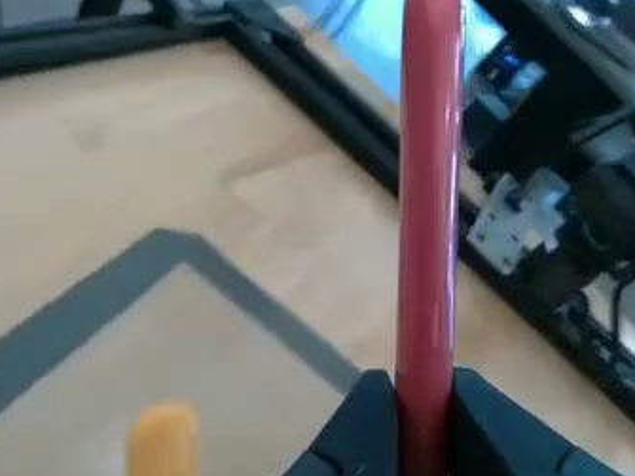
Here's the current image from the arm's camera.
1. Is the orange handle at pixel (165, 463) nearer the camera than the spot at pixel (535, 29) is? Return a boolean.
True
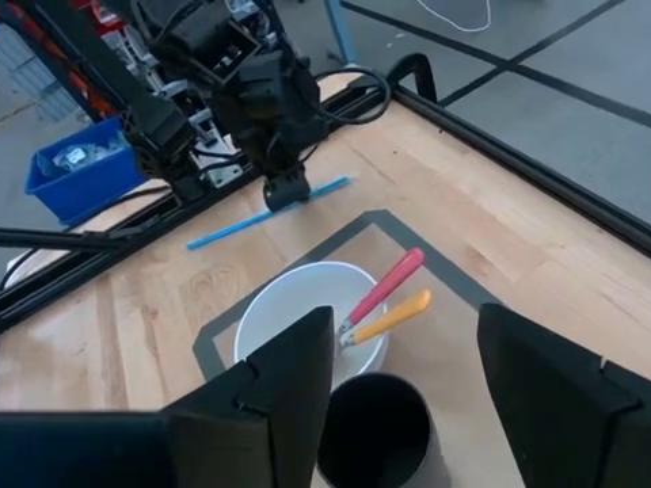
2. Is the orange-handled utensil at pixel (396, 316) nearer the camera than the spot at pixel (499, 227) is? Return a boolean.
True
